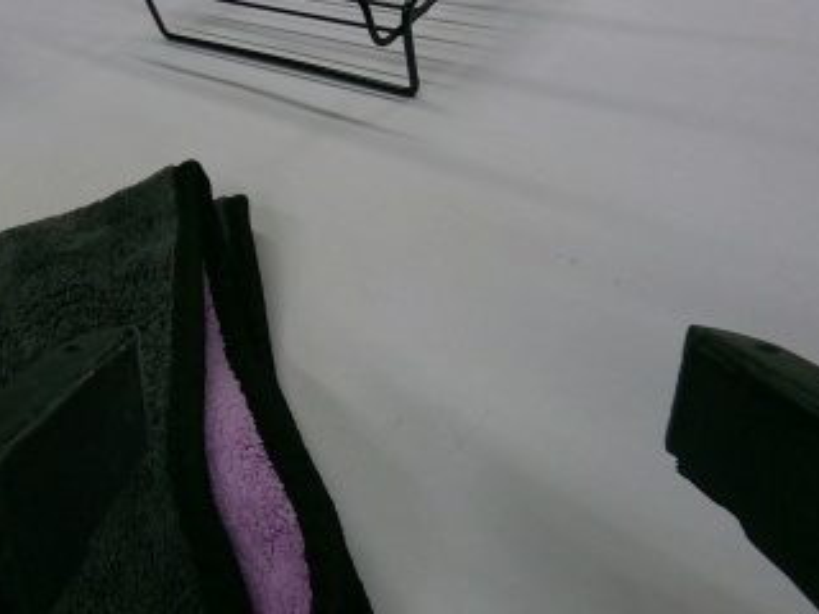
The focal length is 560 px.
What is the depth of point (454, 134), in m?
0.237
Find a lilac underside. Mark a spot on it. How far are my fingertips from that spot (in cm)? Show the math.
Where the fingertips would meet: at (398, 349), depth: about 11.2 cm
Lilac underside: at (254, 507), depth: about 13.4 cm
Ahead = object depth - fingertip depth = 13.4 - 11.2 = 2.2 cm
Right of the fingertips: about -3.3 cm
Down from the fingertips: about 4.0 cm
Distance = sqrt(ahead^2 + right^2 + down^2) = sqrt(2.2^2 + (-3.3)^2 + 4.0^2) = 5.6 cm
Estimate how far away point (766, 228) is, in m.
0.176
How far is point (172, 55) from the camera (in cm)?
34.1
